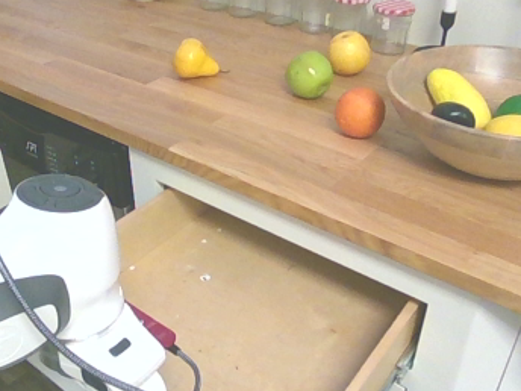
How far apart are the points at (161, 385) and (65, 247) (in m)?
0.169
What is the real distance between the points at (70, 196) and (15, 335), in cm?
11.3
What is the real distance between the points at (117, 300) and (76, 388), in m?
0.117
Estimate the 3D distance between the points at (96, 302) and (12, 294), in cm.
9.2
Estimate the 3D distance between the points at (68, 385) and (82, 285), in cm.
16.5
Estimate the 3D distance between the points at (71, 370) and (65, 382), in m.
0.086
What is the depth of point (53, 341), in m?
0.519
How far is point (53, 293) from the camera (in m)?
0.456
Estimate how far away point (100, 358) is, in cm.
51.6
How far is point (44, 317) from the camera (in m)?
0.456
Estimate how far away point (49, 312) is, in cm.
46.0
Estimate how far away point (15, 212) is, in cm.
45.9
